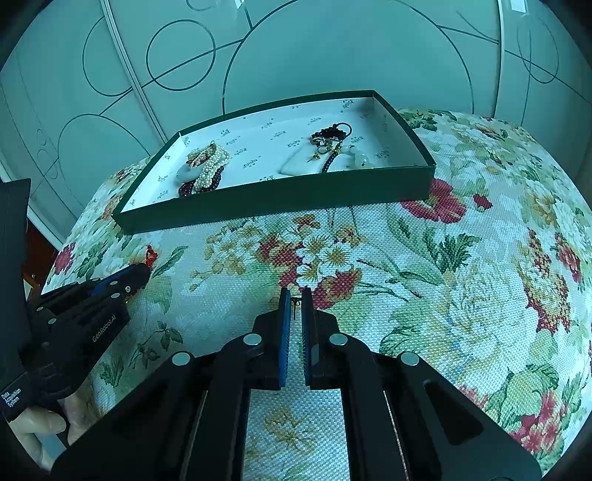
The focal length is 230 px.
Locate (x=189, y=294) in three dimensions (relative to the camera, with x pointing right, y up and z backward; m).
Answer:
(-0.082, -0.043, -0.158)

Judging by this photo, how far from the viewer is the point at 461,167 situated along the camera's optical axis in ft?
0.614

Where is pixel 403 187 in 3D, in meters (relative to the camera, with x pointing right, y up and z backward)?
(0.082, 0.040, -0.160)

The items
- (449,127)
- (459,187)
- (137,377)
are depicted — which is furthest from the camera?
(449,127)

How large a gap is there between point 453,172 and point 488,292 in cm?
13.1

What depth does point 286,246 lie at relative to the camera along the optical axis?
0.168 metres

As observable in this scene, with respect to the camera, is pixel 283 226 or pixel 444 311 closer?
pixel 444 311

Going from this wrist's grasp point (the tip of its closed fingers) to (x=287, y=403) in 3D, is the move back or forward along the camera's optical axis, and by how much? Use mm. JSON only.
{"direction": "back", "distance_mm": 29}

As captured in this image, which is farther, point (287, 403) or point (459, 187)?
point (459, 187)

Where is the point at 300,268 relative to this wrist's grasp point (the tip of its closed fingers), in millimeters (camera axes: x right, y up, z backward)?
(2, 16, -25)

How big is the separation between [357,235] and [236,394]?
0.134m

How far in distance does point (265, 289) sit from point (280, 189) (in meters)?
0.074

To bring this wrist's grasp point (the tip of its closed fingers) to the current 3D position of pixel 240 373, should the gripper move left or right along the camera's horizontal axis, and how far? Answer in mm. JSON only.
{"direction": "left", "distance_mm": 19}

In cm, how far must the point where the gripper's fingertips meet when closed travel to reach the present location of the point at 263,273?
3.9

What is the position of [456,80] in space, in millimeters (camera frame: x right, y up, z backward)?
(292, 289, -260)

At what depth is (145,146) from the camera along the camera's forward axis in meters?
0.425

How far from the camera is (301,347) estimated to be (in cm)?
12.0

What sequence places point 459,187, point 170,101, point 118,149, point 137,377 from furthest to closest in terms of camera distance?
point 118,149 → point 170,101 → point 459,187 → point 137,377

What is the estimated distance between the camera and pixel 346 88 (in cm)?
32.0

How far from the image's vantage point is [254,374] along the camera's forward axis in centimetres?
6.7

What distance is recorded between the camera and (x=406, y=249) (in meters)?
0.145

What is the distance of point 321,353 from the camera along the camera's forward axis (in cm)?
7.4

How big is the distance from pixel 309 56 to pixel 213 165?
24.4 centimetres

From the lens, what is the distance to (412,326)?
11.3cm

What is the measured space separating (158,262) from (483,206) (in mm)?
305

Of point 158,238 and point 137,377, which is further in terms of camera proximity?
point 158,238

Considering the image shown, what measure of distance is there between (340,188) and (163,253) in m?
0.171
